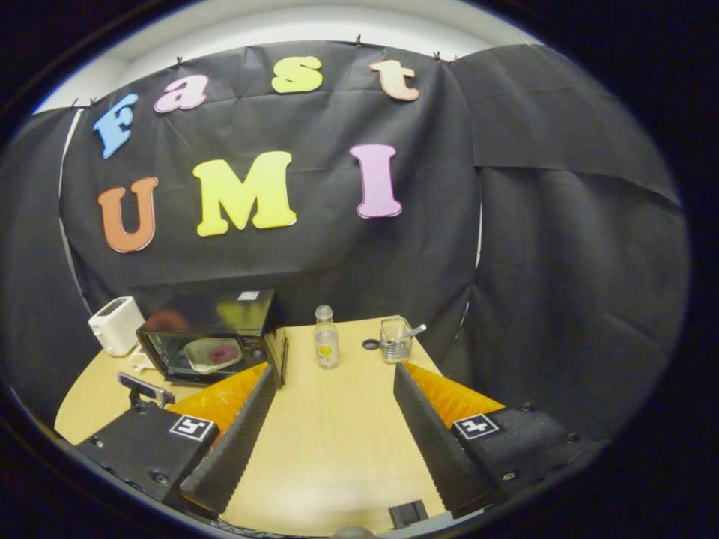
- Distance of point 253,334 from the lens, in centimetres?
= 40.5
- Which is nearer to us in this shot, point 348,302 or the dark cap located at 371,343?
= dark cap located at 371,343
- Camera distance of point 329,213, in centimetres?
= 78.3
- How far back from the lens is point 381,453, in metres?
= 0.309
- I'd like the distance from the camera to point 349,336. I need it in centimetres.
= 70.2
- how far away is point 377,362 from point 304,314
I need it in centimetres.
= 38.7
